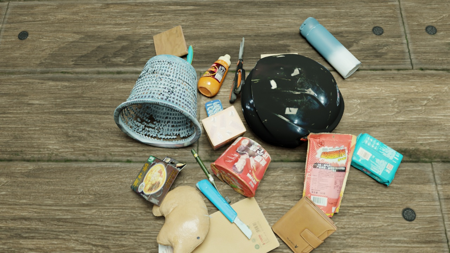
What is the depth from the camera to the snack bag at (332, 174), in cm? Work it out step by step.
Edge pixels: (336, 133), (329, 217)
Real span across the line of sight ≈ 21.0 cm
Span in pixels = √((336 - 329)² + (217 - 133)²) = 84 px
Focal length ≈ 320 px
Depth = focal length × real span / span in pixels = 320 × 21.0 / 84 = 80.0 cm
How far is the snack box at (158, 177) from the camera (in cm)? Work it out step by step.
Edge pixels: (170, 157), (143, 198)
Real span across the line of sight ≈ 12.8 cm
Span in pixels = √((170 - 143)² + (198 - 157)²) = 49 px
Depth = focal length × real span / span in pixels = 320 × 12.8 / 49 = 83.6 cm
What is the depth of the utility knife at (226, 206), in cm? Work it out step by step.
Edge pixels: (199, 181), (251, 236)
Real span across the line of sight ≈ 19.9 cm
Span in pixels = √((251 - 199)² + (236 - 181)²) = 76 px
Depth = focal length × real span / span in pixels = 320 × 19.9 / 76 = 83.8 cm
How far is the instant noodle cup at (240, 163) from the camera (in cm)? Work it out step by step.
Edge pixels: (211, 163), (254, 195)
Real span across the line of sight ≈ 14.1 cm
Span in pixels = √((254 - 211)² + (195 - 163)²) = 54 px
Depth = focal length × real span / span in pixels = 320 × 14.1 / 54 = 83.6 cm
